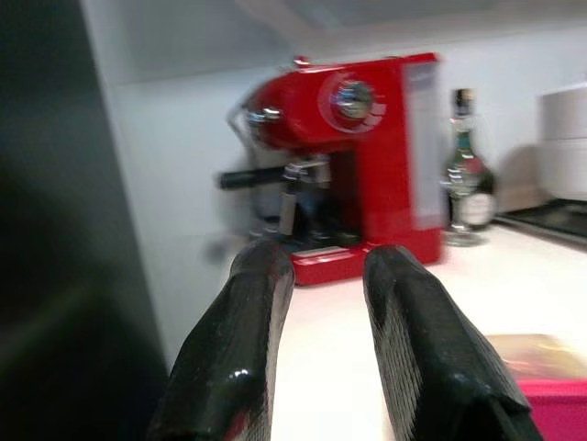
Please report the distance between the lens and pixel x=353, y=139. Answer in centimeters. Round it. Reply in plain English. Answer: The depth of pixel x=353, y=139 is 48 cm.
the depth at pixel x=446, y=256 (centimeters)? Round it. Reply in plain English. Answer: Pixel x=446, y=256 has a depth from the camera of 55 cm.
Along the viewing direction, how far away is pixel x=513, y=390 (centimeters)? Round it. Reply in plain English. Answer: From the viewpoint of this photo, pixel x=513, y=390 is 6 cm away.
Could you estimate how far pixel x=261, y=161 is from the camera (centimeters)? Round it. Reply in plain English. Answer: Relative to the camera, pixel x=261, y=161 sits at a depth of 60 cm.
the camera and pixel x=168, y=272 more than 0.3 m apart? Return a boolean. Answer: true
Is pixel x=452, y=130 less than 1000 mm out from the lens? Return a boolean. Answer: true
